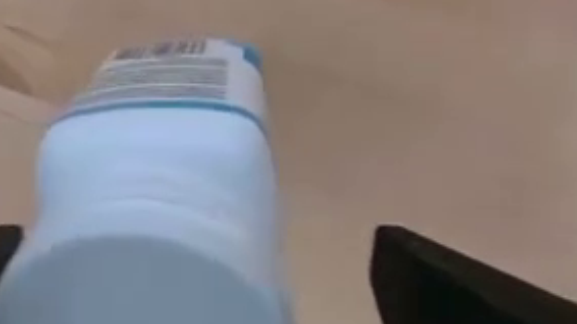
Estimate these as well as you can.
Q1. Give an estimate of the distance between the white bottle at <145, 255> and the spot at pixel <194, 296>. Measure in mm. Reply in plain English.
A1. Somewhere around 8 millimeters.

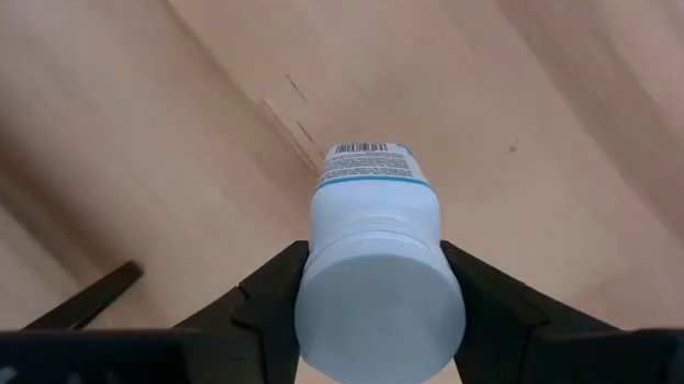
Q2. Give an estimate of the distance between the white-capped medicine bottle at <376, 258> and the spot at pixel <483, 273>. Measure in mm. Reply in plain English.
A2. Somewhere around 27 millimeters.

